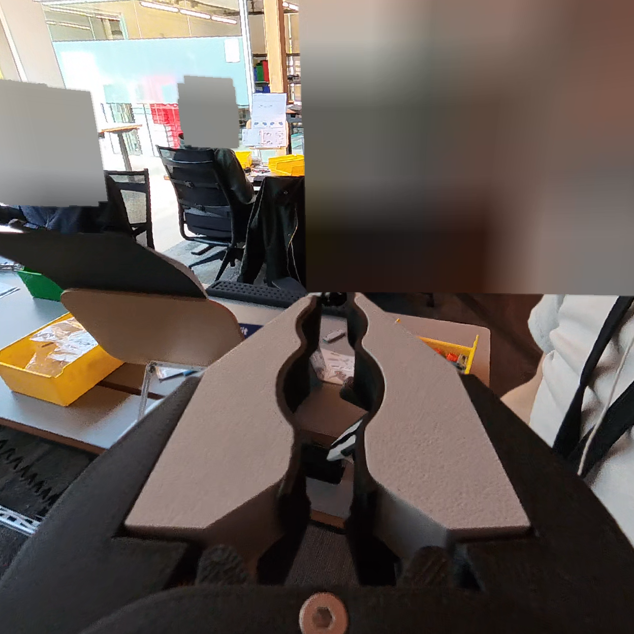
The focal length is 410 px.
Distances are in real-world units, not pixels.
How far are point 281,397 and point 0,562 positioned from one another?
6.052 feet

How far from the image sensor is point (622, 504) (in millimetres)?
225

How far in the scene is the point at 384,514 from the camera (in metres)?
0.068

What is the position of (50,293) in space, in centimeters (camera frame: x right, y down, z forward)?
(-88.1, -7.1, 141.9)

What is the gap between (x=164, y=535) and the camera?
0.064 meters

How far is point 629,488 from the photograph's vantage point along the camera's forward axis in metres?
0.223

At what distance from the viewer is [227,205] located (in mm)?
2737

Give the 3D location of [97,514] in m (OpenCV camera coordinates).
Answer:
(-0.035, 0.032, 0.067)

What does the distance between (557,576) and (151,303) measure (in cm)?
75.6

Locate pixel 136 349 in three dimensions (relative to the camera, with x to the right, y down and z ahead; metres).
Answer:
(-0.372, 0.073, 0.875)

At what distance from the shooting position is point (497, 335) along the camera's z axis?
2.464m

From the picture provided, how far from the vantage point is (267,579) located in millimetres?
919

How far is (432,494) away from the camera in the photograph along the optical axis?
0.218ft

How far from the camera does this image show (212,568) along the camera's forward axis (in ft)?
0.189
